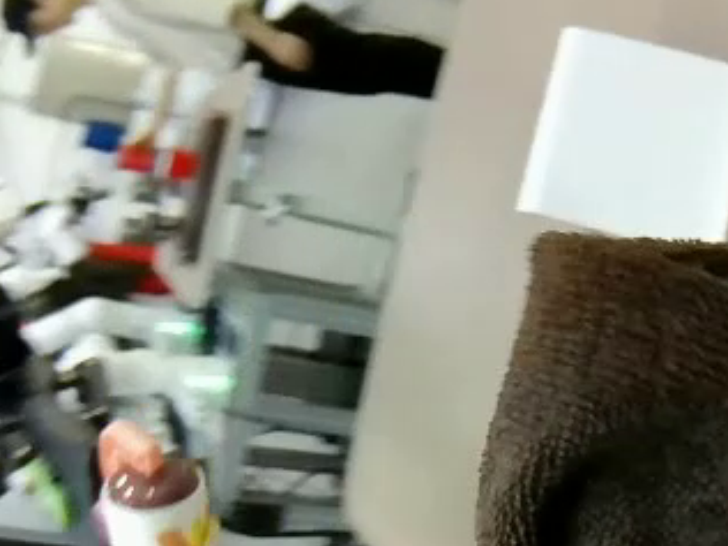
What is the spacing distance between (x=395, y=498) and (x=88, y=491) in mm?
392

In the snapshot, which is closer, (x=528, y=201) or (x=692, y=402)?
(x=692, y=402)

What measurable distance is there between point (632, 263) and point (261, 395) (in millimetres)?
2119

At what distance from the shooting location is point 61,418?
1.488ft

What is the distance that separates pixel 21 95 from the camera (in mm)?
4991

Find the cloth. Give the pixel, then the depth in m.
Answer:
(655,422), 0.120 m

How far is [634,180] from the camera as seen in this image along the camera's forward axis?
0.433 meters

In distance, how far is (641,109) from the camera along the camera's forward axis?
1.421 feet

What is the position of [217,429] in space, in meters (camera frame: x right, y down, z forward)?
(-0.382, 0.392, 2.126)

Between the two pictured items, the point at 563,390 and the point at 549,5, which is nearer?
the point at 563,390

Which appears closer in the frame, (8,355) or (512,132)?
(8,355)

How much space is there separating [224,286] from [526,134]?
186.1 centimetres

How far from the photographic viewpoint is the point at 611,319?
123mm

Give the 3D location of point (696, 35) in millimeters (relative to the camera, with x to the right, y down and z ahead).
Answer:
(201, -154, 486)

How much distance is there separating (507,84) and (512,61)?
2.1 centimetres

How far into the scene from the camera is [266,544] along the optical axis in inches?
89.44

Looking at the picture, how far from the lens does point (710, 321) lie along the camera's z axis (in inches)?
4.64

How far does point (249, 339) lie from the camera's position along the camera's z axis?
213.4 cm
